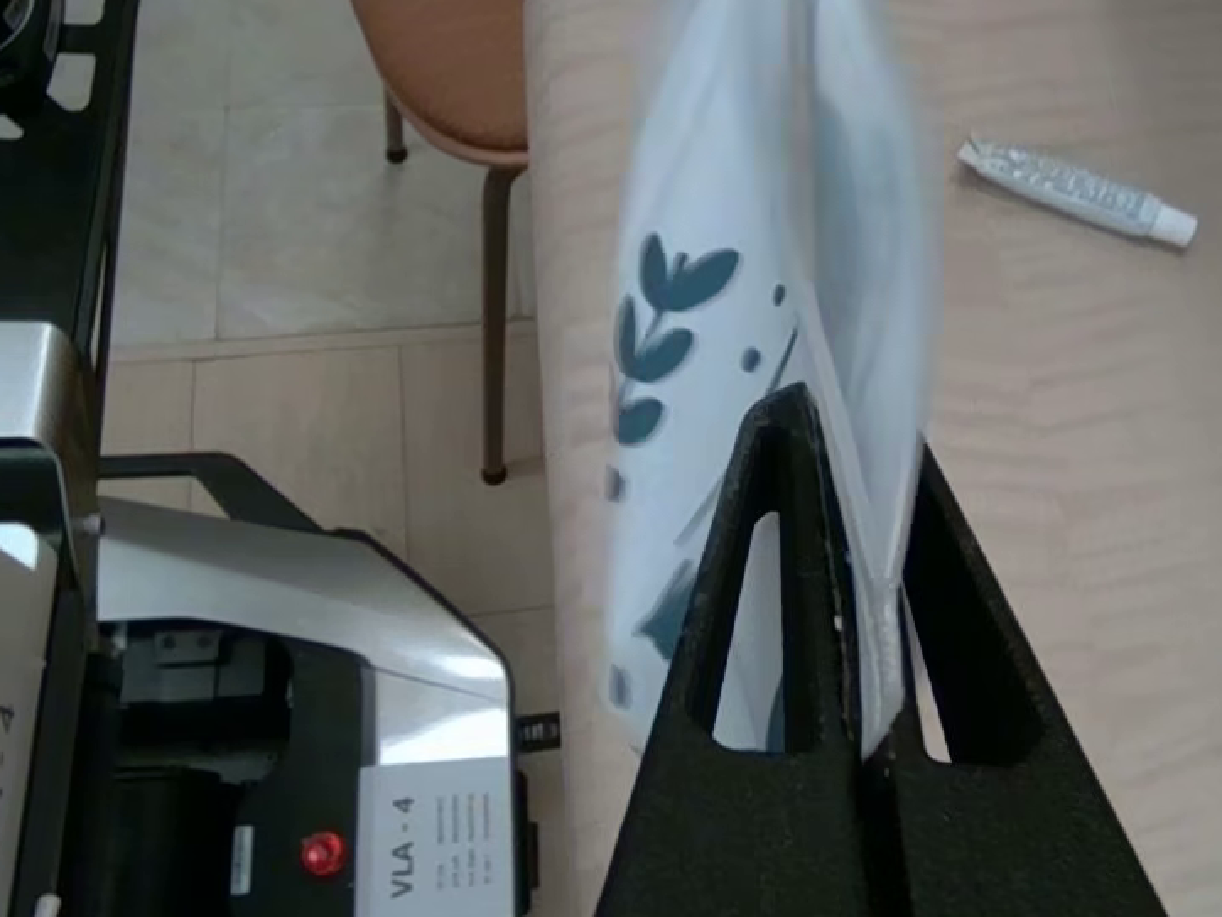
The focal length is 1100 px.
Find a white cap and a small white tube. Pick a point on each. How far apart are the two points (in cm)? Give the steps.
White cap: at (1173, 225), depth: about 32.5 cm
Small white tube: at (1054, 183), depth: about 32.7 cm
Difference in the image plane: about 3.8 cm
Depth difference = 32.7 - 32.5 = 0.2 cm
Straight-line distance = sqrt(difference in the image plane^2 + depth difference^2) = sqrt(3.8^2 + 0.2^2) = 3.8 cm
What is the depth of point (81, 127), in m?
0.486
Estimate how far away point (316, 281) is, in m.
1.192
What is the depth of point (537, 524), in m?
1.095
